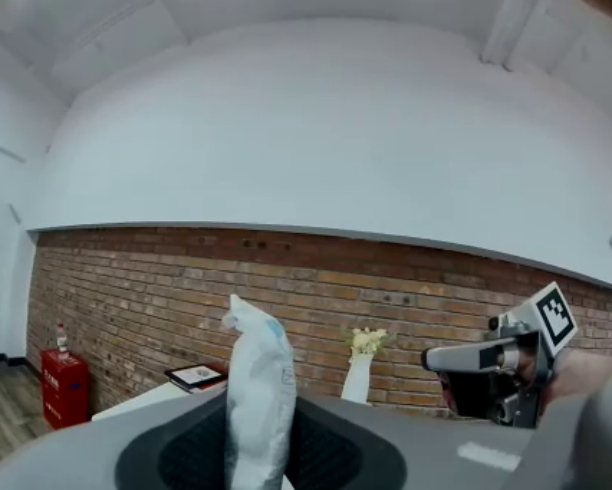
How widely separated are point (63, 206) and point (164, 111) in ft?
3.608

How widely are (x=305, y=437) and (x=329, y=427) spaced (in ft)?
0.052

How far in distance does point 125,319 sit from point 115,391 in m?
0.499

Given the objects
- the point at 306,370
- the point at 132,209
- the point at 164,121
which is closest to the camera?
the point at 306,370

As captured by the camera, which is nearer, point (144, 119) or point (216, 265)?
point (216, 265)

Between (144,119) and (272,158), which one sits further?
(144,119)

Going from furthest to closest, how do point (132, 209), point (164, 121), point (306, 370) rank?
point (164, 121), point (132, 209), point (306, 370)

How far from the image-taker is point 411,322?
2.886 ft

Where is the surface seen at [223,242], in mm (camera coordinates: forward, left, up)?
(1018, 401, 22)

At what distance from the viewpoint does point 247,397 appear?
0.065 metres

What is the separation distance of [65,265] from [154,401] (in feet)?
5.364

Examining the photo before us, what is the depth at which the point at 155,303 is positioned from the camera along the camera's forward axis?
0.946 meters

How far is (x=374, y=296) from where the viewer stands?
91.6 centimetres

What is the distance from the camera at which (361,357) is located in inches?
28.24

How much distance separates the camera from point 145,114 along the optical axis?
45.85 inches

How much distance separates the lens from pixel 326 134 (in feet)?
3.189

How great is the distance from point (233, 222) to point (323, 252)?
1.357 feet

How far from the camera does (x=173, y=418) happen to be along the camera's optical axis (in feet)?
0.162

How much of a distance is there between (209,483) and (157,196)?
122.0 centimetres

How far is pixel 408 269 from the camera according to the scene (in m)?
0.942

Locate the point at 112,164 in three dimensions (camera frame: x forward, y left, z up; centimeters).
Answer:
(107.4, 122.9, 61.0)

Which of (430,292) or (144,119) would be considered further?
(144,119)

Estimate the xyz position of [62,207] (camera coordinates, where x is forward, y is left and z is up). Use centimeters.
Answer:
(104.9, 184.1, 40.8)
